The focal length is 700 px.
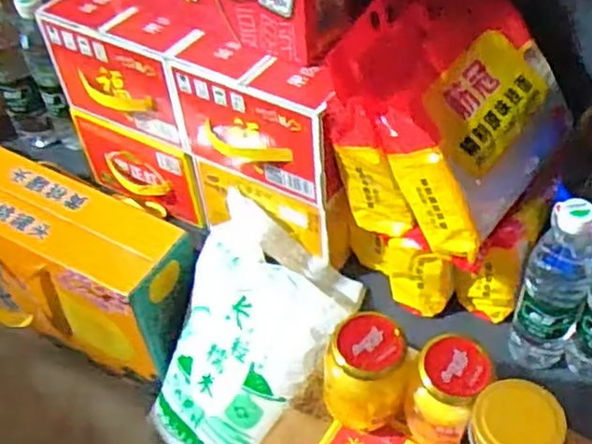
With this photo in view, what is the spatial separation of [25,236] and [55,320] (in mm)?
168

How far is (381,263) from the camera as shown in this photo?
89.0cm

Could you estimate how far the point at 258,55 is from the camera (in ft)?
2.627

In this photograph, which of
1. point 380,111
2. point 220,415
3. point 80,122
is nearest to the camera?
point 380,111

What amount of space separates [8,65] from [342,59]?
617 millimetres

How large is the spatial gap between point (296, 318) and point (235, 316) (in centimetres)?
8.5

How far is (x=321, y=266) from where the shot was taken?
33.86 inches

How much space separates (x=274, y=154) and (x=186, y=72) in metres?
0.132

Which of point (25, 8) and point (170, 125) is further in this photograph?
point (25, 8)

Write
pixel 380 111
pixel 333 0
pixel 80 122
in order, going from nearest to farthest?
1. pixel 380 111
2. pixel 333 0
3. pixel 80 122

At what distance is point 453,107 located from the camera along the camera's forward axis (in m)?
0.722

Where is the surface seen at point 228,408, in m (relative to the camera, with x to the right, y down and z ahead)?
(-0.083, 0.230, 0.862)

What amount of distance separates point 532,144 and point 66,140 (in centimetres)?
74.9

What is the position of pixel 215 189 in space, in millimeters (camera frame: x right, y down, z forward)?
(-101, -41, 908)

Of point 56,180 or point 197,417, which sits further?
point 56,180

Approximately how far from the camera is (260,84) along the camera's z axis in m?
0.762

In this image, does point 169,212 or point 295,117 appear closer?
point 295,117

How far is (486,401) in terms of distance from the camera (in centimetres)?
54.8

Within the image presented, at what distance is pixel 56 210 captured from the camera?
3.171 feet

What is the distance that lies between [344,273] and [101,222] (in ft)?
1.079

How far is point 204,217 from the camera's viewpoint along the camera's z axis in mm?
958

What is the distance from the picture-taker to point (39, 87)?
1.107 metres

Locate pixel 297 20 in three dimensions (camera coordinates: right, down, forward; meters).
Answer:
(0.003, -0.208, 0.743)
